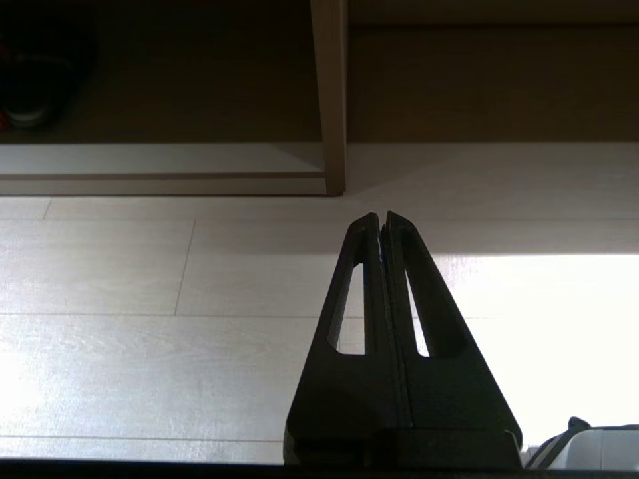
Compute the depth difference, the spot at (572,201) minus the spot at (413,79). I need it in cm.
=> about -19.0cm
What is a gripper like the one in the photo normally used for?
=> Grasping and holding objects
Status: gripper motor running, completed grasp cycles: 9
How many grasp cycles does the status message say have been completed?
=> The status message says 9 grasp cycles have been completed.
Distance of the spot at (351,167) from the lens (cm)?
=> about 89.9cm
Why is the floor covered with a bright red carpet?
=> It isn't; the floor is pale, plank-style flooring.
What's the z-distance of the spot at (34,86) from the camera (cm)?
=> about 88.0cm
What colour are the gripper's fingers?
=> The gripper's fingers are black.
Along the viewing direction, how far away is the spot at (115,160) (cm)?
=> about 85.5cm
